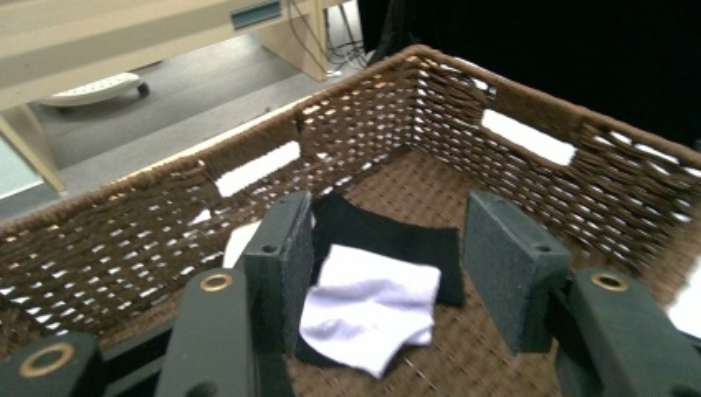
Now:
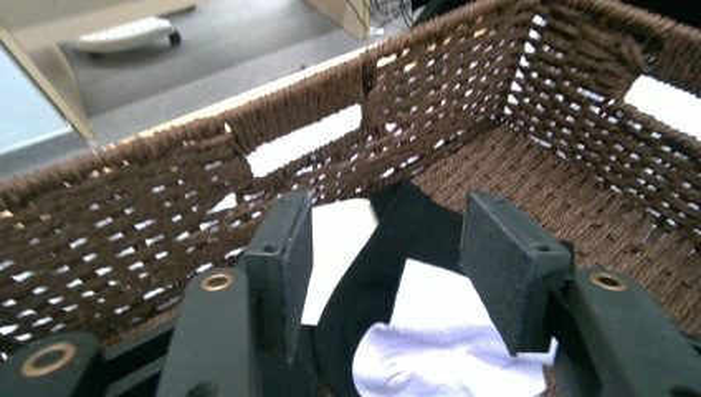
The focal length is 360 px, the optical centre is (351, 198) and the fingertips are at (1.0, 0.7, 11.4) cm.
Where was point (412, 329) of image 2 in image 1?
[334, 287]
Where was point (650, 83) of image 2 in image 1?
[492, 114]
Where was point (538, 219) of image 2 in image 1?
[439, 215]
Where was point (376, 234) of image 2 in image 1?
[312, 230]
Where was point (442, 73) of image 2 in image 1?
[357, 115]
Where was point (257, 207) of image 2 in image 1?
[225, 219]
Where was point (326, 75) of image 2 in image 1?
[269, 122]
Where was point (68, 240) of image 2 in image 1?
[92, 246]
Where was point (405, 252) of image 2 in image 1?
[331, 239]
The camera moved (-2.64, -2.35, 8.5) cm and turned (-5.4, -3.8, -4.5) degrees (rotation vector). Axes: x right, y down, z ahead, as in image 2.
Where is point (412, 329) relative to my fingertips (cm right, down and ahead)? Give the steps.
Match in image 1: (334, 287)
Lens distortion: small
With the camera's turn undone = (334, 287) rotated by (5.4, 3.8, 4.5) degrees = (352, 251)
Shift in y = 251 - 329 = -78 px
Pixels from centre = 251 - 198 = 53 px
Depth = (focal length * move down - pixels from centre * move ahead) / shift = (360 * (-2.35) - 53 * 8.5) / (-78) = (-846 - 450.5) / (-78) = -1296.5 / (-78) = 16.6 cm
Right of the camera = (x - centre x) * depth / focal length = (412 - 351) * 16.6 / 360 = 2.8 cm
Down from the camera = (y - centre y) * depth / focal length = (329 - 198) * 16.6 / 360 = 6.0 cm
From the fingertips = (right, down, depth) - fingertips = (2.8, 6.0, 16.6) - (1.0, 0.7, 11.4) = (1.8, 5.3, 5.2) cm
Between the fingers? no
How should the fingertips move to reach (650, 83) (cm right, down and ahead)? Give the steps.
Match in image 1: (492, 114)
Lens distortion: small
With the camera's turn undone = (492, 114) rotated by (5.4, 3.8, 4.5) degrees = (532, 87)
Shift in x = 532 - 650 = -118 px
Pixels from centre = 532 - 351 = 181 px
Depth = (focal length * move right - pixels from centre * move ahead) / shift = (360 * (-2.64) - 181 * 8.5) / (-118) = (-950.4 - 1538.5) / (-118) = -2488.9 / (-118) = 21.1 cm
Right of the camera ~ 17.7 cm
Down from the camera ~ -6.8 cm
From the fingertips = (right, down, depth) - fingertips = (17.7, -6.8, 21.1) - (1.0, 0.7, 11.4) = (16.7, -7.5, 9.7) cm
Between the fingers? no
